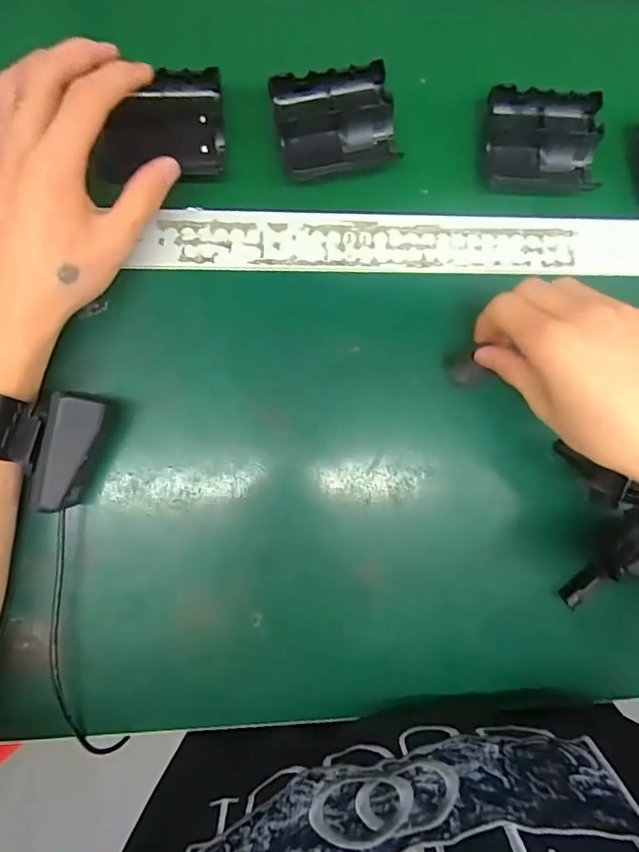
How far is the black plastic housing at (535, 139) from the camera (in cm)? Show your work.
Endpoints: (481, 135), (603, 135)
Physical size ≈ 8.6 cm
Size in the image = 603 − 481 = 122 px
Focal length ≈ 500 px
Depth = focal length × physical size ÷ size in the image = 500 × 8.6 ÷ 122 = 35.2 cm
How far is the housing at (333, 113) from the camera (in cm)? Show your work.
Endpoints: (275, 129), (394, 111)
Physical size ≈ 8.2 cm
Size in the image = √((394 − 275)² + (129 − 111)²) = 120 px
Depth = focal length × physical size ÷ size in the image = 500 × 8.2 ÷ 120 = 34.2 cm
